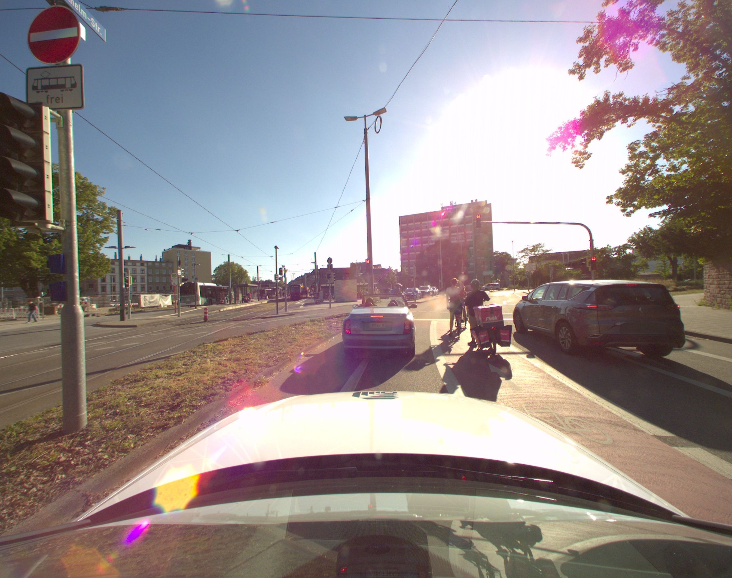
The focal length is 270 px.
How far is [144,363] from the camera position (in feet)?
21.1

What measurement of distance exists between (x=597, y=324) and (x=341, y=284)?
3043 centimetres

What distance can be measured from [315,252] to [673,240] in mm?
34602

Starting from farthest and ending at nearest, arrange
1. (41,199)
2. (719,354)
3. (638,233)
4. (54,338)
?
(638,233) > (54,338) > (719,354) > (41,199)

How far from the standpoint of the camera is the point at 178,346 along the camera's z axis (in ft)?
27.4

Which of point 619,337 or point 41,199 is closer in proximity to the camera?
point 41,199

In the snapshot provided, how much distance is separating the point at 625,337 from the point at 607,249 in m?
95.4

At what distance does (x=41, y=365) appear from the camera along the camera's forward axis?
6648 mm

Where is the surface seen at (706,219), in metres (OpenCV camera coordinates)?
(15.08, -3.03, 12.32)

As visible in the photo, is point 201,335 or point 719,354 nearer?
point 719,354

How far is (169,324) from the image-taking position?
1585 cm

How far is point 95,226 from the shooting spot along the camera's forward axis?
1648 inches

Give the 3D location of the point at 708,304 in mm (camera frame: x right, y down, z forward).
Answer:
(17959, 883, 14599)

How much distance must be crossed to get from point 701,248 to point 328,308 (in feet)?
76.2

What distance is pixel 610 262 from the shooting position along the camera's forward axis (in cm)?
6990

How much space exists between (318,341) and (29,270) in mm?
52955

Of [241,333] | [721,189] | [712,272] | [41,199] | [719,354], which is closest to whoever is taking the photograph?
[41,199]

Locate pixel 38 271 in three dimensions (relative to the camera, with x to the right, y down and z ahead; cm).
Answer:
(-4730, -226, 3897)

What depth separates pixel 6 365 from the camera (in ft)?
22.2

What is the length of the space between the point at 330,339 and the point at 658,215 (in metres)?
17.0

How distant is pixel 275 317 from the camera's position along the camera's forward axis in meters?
17.7

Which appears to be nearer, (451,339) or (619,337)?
(619,337)

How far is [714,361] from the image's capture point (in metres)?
5.37
